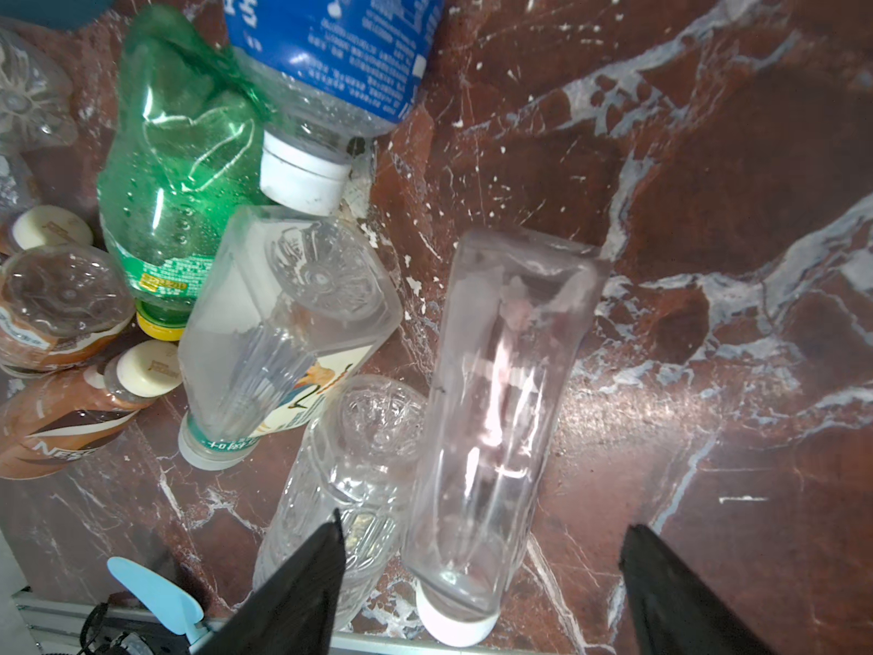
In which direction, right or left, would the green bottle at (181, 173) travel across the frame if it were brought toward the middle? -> right
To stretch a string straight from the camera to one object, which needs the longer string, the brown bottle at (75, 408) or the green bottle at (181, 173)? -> the brown bottle
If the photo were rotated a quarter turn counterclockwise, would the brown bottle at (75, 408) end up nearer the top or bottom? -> bottom
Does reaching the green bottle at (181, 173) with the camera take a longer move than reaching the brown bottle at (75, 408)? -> no
